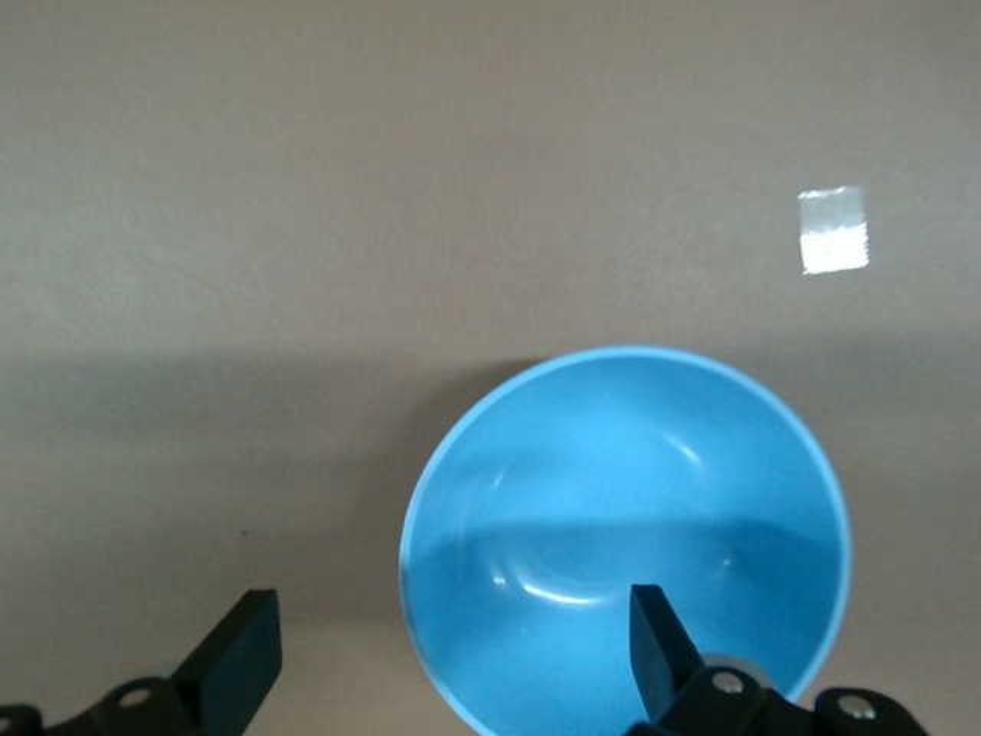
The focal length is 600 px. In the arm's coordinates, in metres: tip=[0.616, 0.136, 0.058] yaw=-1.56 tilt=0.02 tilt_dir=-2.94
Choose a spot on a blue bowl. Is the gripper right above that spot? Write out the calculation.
Blue bowl: at (615, 468)
Spot straight below the gripper: (465, 536)
Gap right in the image ≈ 0.055 m
Gap up in the image ≈ 0.020 m
Image right, in the arm's axes = (cos(yaw), sin(yaw)) = (cos(-1.56), sin(-1.56)) = (0.011, -1.000)
Image up, in the arm's axes = (-sin(yaw), cos(yaw)) = (1.000, 0.011)
Move = gap right × image right + gap up × image up = 0.055 × (0.011, -1.000) + 0.020 × (1.000, 0.011) = (0.021, -0.055) m
Goal = tip + move = (0.616, 0.136) + (0.021, -0.055) = (0.637, 0.081) m
Length of the move = √(0.021² + (-0.055)²) = 0.059 m
Lined up (within 0.02 m)? 0.059 ≥ 0.02, so no
